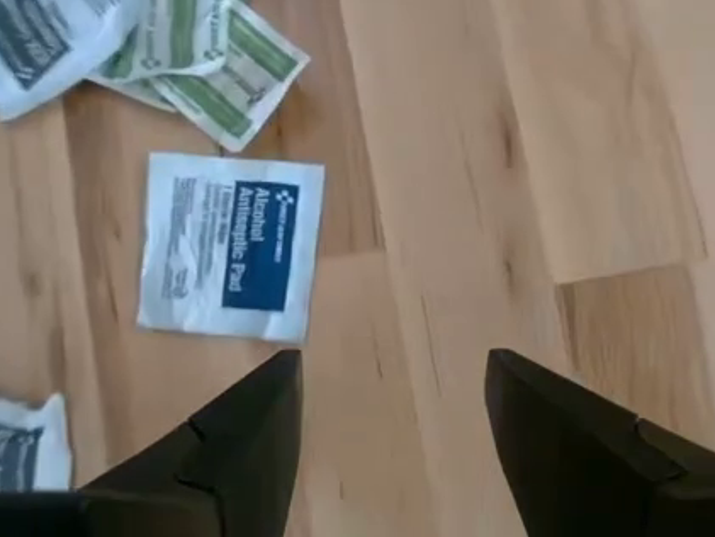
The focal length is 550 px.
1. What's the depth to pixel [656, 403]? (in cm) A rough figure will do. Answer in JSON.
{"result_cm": 15}
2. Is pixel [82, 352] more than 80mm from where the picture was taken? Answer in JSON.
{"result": true}
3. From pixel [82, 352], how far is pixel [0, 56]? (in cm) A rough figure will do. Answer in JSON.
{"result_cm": 9}
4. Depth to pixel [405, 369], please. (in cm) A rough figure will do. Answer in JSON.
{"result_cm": 15}
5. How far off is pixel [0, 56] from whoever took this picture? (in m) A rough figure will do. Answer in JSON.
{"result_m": 0.16}
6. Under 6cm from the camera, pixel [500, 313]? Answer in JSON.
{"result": false}
